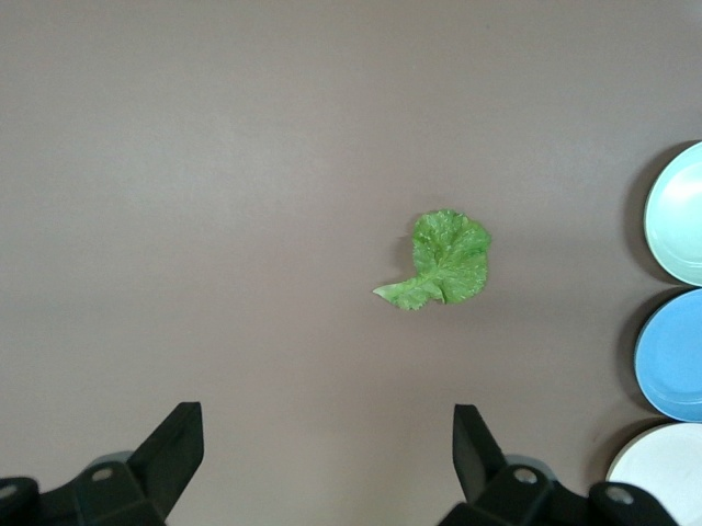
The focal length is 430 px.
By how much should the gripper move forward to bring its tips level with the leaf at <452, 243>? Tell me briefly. Approximately 415 mm.
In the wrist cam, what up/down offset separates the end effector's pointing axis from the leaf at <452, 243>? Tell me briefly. Nudge it 58 mm up.
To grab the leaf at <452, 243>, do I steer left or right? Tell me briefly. Right, that's it.
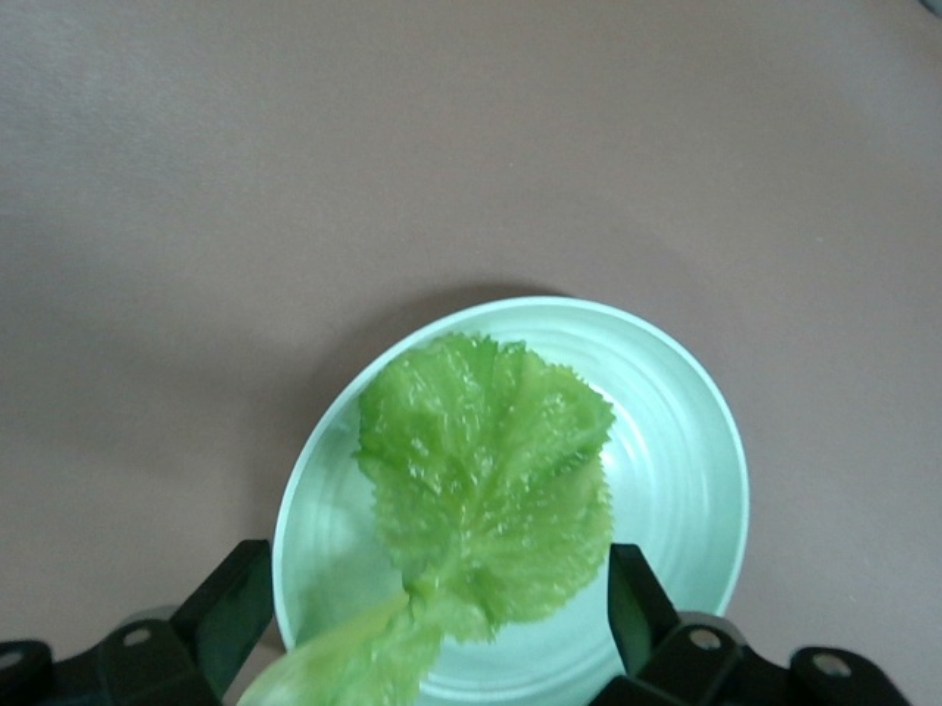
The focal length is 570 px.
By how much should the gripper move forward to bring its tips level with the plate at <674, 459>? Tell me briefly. Approximately 90 mm.
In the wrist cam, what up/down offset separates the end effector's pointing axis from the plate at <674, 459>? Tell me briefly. Nudge it 10 mm up.
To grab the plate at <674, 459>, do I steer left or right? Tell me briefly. Right, that's it.
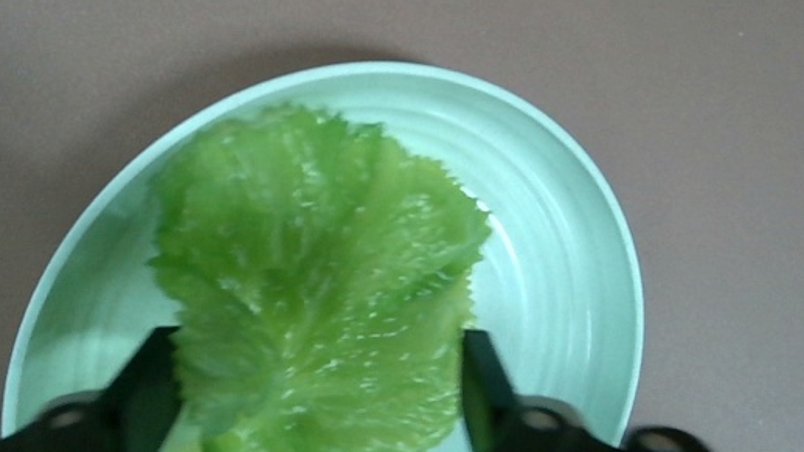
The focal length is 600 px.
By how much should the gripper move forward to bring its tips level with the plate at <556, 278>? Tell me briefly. Approximately 49 mm.
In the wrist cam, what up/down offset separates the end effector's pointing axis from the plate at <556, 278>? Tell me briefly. Nudge it 11 mm up.
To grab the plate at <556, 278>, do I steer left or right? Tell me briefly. Right, that's it.
